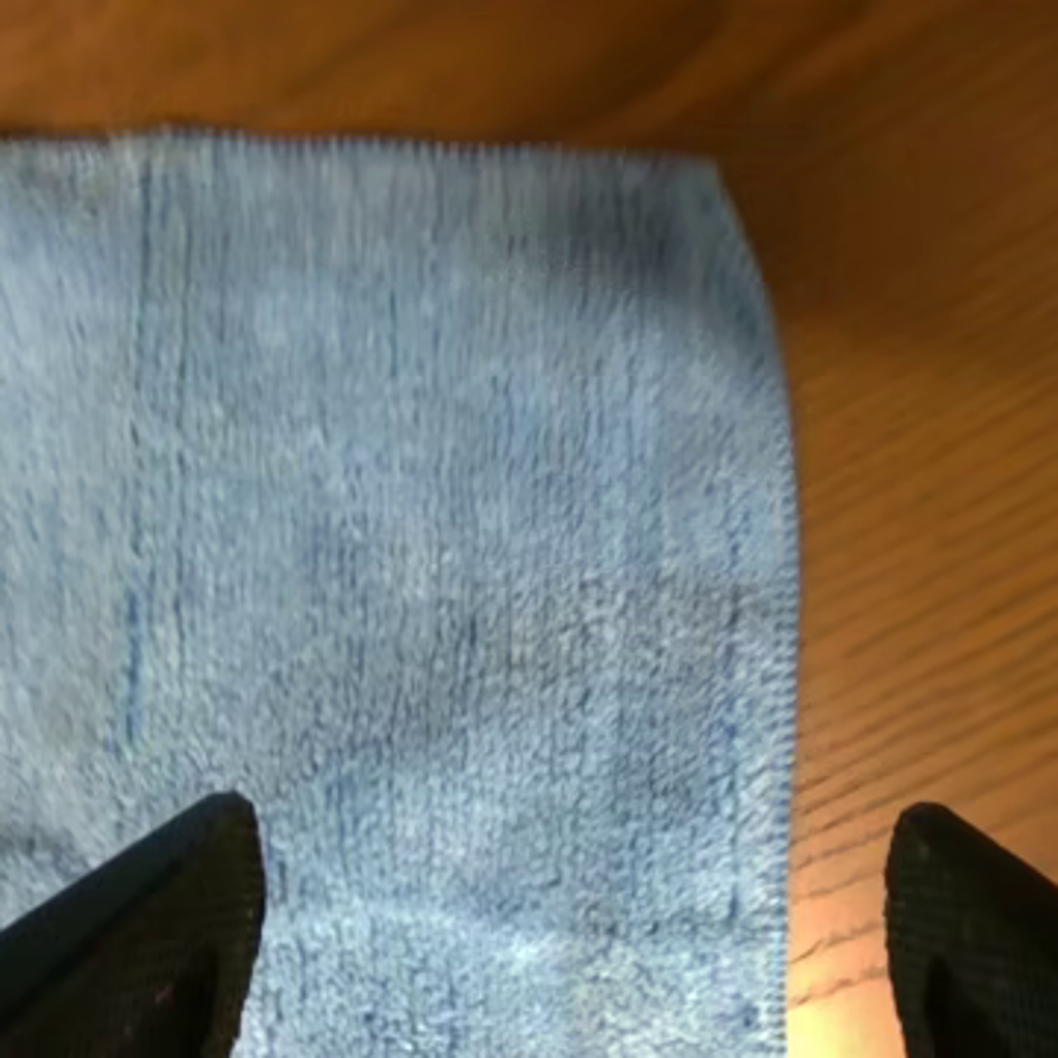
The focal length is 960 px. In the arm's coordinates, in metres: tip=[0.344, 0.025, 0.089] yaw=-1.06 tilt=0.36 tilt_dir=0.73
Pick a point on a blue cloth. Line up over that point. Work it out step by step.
Blue cloth: at (213, 465)
Where the gripper would land: (609, 657)
Offset right in the picture: about -0.082 m
Offset up in the picture: about 0.038 m
Picture right, in the arm's axes = (cos(yaw), sin(yaw)) = (cos(-1.06), sin(-1.06)) = (0.489, -0.872)
Picture up, in the arm's axes = (-sin(yaw), cos(yaw)) = (0.872, 0.489)
Move = offset right * picture right + offset up * picture up = -0.082 * (0.489, -0.872) + 0.038 * (0.872, 0.489) = (-0.007, 0.090) m
Goal = tip + move = (0.344, 0.025) + (-0.007, 0.090) = (0.337, 0.115) m
Length of the move = sqrt((-0.007)^2 + 0.090^2) = 0.090 m
Already lined up (within 0.02 m)? 0.090 >= 0.02, so no
